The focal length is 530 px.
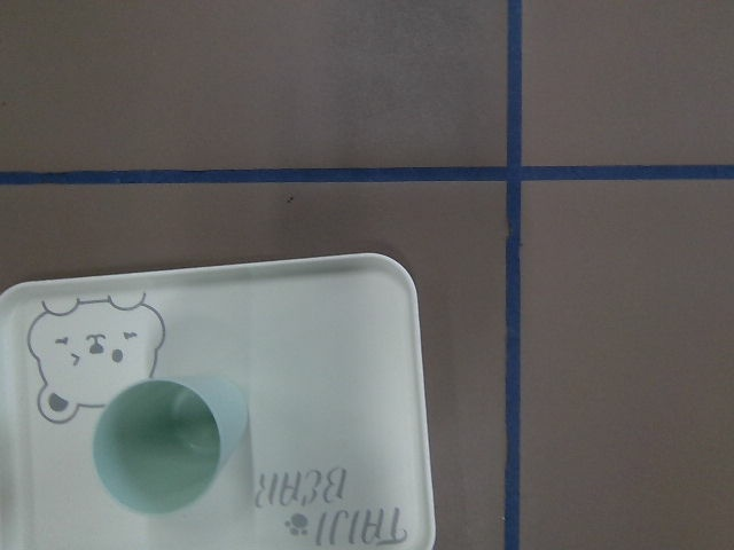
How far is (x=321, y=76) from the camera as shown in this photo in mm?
385

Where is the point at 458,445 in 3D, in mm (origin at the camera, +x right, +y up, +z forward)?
(62, -119, 366)

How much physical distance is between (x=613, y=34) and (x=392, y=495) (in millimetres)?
358

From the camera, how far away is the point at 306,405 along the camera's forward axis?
37.3cm

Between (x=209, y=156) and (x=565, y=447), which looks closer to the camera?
(x=565, y=447)

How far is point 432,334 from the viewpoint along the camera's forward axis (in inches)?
14.60

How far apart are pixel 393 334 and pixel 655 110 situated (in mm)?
240

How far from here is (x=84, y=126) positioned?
394mm

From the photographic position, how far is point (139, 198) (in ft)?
1.276

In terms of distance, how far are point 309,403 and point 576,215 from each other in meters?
0.229

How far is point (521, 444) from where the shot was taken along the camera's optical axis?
36.4 centimetres

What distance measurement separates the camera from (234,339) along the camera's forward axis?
378 millimetres

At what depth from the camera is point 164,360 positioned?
0.381 meters

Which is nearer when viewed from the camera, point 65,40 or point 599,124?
point 599,124

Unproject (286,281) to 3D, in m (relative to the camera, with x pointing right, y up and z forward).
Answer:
(-0.059, -0.006, 0.377)

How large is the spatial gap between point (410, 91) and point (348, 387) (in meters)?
0.216

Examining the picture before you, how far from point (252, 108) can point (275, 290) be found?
0.134m

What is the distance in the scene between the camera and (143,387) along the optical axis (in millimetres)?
322

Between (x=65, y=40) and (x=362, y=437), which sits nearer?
(x=362, y=437)

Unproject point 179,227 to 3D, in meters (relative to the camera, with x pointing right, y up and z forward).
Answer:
(-0.137, 0.033, 0.386)

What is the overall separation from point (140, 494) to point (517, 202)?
0.305m
